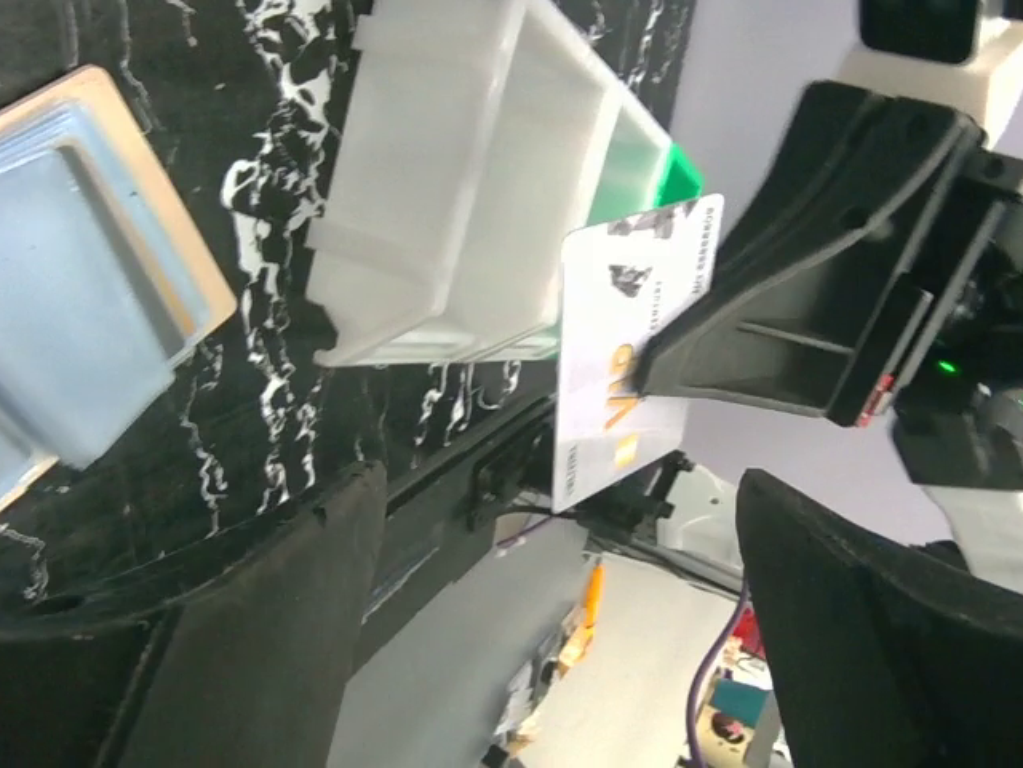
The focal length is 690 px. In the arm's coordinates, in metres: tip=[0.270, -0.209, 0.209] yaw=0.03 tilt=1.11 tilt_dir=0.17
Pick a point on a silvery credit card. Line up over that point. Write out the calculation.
Silvery credit card: at (638, 260)
Spot straight below the gripper: (39, 269)
Error right in the picture ≈ 0.054 m
Error up in the picture ≈ 0.021 m
Picture right, in the arm's axes = (cos(yaw), sin(yaw)) = (cos(0.03), sin(0.03)) = (1.000, 0.030)
Picture up, in the arm's axes = (-sin(yaw), cos(yaw)) = (-0.030, 1.000)
Move = error right · picture right + error up · picture up = 0.054 · (1.000, 0.030) + 0.021 · (-0.030, 1.000) = (0.053, 0.023) m
Target = tip + move = (0.270, -0.209) + (0.053, 0.023) = (0.323, -0.186) m
Length of the move = √(0.053² + 0.023²) = 0.058 m
Lined up before moving (within 0.02 m)? 0.058 ≥ 0.02, so no
